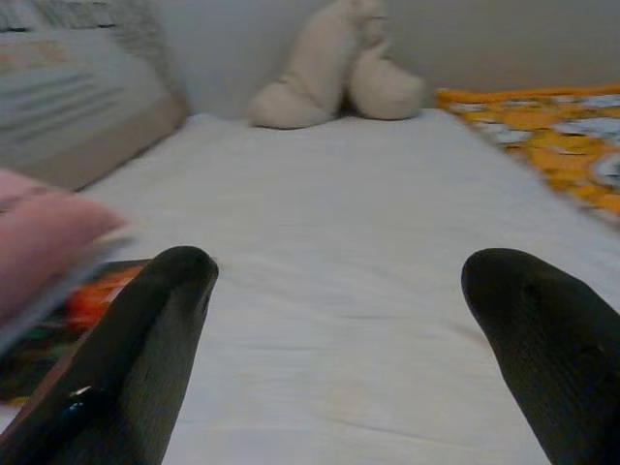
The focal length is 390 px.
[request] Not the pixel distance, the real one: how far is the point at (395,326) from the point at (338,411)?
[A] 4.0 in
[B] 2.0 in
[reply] [A] 4.0 in
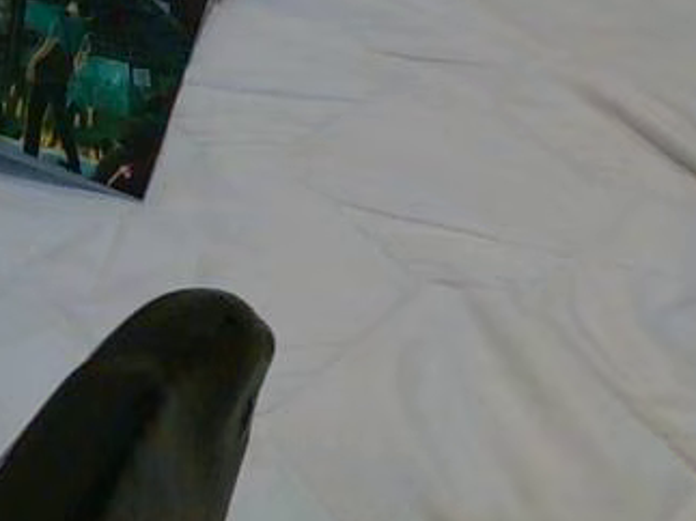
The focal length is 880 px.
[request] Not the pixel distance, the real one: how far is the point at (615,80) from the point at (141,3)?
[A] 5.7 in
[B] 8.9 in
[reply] [B] 8.9 in
